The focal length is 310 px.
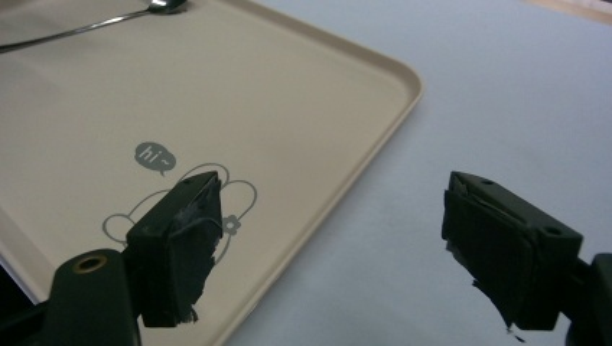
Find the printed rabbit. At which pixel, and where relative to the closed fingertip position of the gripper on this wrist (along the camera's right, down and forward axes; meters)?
(233, 196), offset (-0.052, 0.008, 0.075)

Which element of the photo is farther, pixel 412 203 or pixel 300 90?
pixel 300 90

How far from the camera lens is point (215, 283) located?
6.20 inches

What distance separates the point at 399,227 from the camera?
18.0 centimetres

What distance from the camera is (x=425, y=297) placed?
0.157 meters

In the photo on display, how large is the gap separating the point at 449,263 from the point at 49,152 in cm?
25.3

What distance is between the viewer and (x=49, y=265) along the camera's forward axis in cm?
15.9

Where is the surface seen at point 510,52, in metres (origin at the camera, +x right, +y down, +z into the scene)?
(0.191, -0.112, 0.291)

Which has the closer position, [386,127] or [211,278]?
[211,278]

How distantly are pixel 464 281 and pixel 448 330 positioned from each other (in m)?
0.027

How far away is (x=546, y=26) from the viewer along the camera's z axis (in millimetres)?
323

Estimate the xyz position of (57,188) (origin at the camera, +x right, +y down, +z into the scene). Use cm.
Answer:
(-14.9, 0.9, 18.6)

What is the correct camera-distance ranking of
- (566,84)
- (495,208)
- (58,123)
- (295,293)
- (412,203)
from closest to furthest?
(495,208) < (295,293) < (412,203) < (58,123) < (566,84)

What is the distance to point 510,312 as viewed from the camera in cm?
7.1

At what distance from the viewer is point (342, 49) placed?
27.4 cm

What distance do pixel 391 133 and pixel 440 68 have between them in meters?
0.105

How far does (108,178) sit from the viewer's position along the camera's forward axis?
0.630 ft

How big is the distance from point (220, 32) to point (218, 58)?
0.042 m
